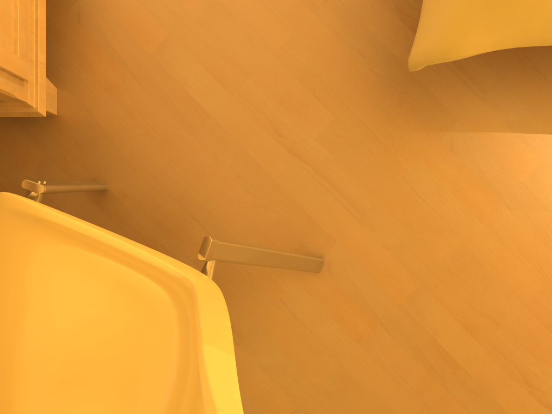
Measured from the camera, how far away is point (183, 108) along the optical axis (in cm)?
108

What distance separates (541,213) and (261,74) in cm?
70

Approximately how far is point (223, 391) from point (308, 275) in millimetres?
707

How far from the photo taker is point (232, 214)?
108 centimetres

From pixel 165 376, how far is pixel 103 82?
2.30 ft

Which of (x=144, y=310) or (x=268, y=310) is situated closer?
(x=144, y=310)

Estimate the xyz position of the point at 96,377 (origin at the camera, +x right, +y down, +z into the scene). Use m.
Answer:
(-0.25, 0.24, 0.67)

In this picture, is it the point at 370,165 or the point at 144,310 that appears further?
the point at 370,165

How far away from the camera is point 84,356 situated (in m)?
0.66

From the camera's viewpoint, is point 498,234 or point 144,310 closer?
point 144,310

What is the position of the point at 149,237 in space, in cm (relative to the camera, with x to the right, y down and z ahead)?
(-28, 7, 108)

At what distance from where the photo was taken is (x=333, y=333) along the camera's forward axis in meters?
1.08

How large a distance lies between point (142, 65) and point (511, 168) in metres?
0.87

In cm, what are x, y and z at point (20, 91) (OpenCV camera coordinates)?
(-49, -22, 92)

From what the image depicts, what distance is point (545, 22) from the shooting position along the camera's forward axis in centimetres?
70

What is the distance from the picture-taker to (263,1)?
108 cm

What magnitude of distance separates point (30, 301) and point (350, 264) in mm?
659

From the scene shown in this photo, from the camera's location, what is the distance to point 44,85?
3.20 feet

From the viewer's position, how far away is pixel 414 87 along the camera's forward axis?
1.08 metres

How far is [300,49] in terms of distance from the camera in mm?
1079

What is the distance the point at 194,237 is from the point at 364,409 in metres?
0.55
